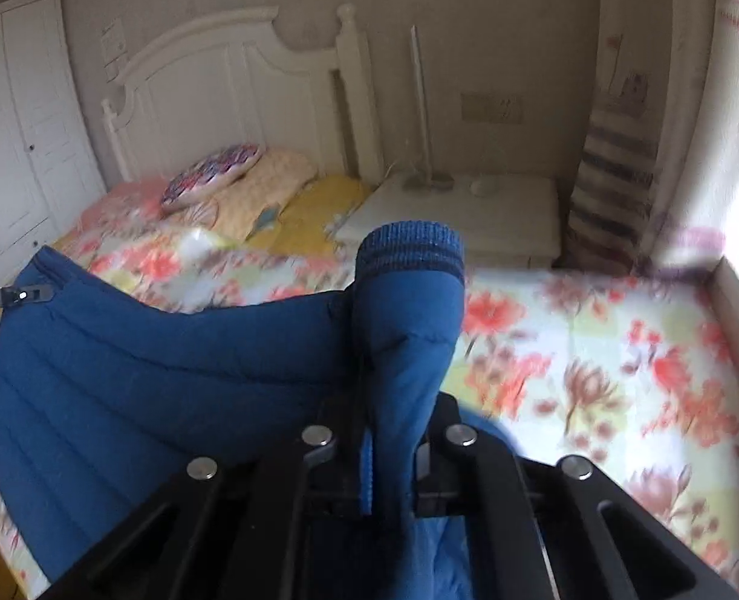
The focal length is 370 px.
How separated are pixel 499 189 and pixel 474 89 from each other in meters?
0.287

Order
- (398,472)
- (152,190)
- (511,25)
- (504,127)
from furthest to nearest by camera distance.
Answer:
(152,190)
(504,127)
(511,25)
(398,472)

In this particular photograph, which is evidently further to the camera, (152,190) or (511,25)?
(152,190)

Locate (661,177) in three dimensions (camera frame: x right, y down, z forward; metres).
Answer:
(0.319, -0.128, 0.302)

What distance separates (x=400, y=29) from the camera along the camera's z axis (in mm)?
829

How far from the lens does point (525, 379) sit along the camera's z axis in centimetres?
30.9

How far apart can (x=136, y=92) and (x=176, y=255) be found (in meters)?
1.305

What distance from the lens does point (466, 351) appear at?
0.350 meters

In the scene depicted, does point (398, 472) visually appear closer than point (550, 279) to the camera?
Yes

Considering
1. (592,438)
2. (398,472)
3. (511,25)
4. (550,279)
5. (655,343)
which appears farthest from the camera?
(511,25)

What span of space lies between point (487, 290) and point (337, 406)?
13.69 inches

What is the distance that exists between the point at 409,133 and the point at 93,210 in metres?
1.496

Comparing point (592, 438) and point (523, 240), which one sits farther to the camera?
point (523, 240)

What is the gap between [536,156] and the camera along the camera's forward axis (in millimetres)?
922

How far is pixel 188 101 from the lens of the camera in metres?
1.200

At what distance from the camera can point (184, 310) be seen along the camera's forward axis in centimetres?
47.7

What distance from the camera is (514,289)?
1.325 ft

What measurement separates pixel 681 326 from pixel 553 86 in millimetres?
775

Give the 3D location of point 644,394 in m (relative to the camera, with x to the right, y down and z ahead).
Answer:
(0.243, 0.090, 0.261)

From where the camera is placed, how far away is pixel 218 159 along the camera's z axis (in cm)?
106.1

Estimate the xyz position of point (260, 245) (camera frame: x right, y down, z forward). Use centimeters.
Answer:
(-28.1, -13.8, 93.0)

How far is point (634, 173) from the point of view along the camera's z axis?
0.551 meters

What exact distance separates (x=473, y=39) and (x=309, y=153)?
2.089 ft
